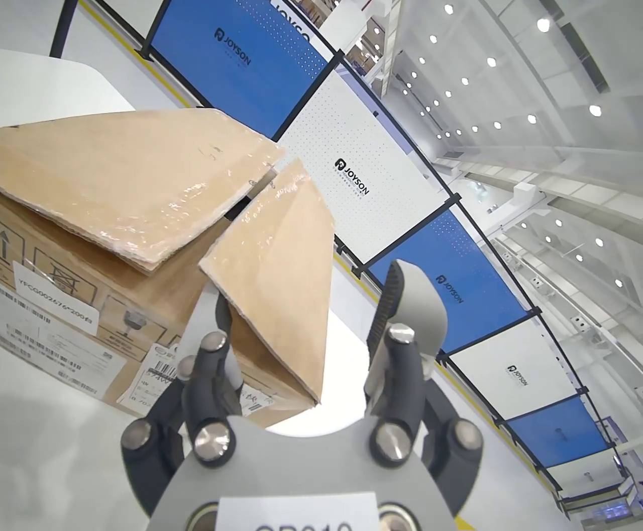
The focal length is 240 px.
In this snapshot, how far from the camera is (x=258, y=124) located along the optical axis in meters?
2.22

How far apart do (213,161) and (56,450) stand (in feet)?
0.85

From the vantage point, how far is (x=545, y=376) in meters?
2.71

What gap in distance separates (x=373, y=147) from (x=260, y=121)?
1.06m

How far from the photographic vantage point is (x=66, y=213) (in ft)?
0.37

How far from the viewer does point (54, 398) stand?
18.5 centimetres

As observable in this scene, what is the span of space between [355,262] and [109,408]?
2560mm

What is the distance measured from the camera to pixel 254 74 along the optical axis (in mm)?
2023

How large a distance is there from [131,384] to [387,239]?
249.6 cm

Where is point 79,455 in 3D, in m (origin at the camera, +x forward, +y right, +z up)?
(0.176, -0.181, -0.142)

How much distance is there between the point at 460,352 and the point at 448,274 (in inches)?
41.14

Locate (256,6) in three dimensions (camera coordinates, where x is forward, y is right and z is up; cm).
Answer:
(177.6, -45.9, 211.0)

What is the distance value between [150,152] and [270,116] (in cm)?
238.6

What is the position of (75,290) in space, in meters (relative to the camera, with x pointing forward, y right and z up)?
(0.131, -0.132, -0.011)

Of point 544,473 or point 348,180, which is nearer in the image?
point 348,180

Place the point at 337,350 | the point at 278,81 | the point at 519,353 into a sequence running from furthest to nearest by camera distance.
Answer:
the point at 519,353 > the point at 278,81 > the point at 337,350

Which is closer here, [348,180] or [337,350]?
[337,350]

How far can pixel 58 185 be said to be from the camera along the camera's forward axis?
118 millimetres

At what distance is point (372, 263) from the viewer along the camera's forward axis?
264.5 cm

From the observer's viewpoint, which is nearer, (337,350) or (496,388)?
(337,350)

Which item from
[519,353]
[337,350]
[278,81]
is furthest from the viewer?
[519,353]

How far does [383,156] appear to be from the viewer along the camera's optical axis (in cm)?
213.3

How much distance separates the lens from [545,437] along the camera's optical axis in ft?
9.81
